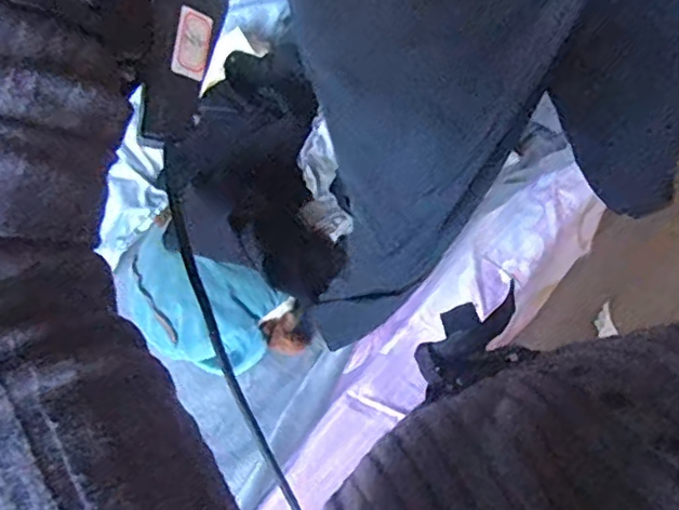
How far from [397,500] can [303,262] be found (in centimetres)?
78.4

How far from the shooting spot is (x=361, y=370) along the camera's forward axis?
3.195ft

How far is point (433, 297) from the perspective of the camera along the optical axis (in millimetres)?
1042

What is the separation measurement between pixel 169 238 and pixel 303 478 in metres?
0.447

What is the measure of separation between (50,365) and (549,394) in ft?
0.810

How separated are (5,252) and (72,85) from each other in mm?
55

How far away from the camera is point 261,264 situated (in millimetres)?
991

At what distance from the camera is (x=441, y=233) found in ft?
2.497

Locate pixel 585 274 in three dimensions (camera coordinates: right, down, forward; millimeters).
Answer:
(638, 52, 1626)

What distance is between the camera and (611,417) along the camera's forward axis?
281mm

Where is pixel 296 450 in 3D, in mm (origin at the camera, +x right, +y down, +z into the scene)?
(-61, 281, 903)

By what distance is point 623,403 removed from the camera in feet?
0.949

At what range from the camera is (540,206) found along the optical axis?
1126mm

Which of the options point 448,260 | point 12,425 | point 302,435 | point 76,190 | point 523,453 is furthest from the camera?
point 448,260

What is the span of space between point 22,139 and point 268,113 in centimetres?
101.4

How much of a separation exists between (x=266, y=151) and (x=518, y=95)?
63.2 centimetres

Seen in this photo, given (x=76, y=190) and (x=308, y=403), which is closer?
(x=76, y=190)

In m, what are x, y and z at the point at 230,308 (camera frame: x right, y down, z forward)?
(-0.166, 0.082, 0.961)

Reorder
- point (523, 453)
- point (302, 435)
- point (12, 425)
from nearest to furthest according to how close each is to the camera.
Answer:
point (12, 425) → point (523, 453) → point (302, 435)

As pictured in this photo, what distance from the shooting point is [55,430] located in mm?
166

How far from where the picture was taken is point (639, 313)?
159.1cm

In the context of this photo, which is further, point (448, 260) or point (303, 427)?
point (448, 260)
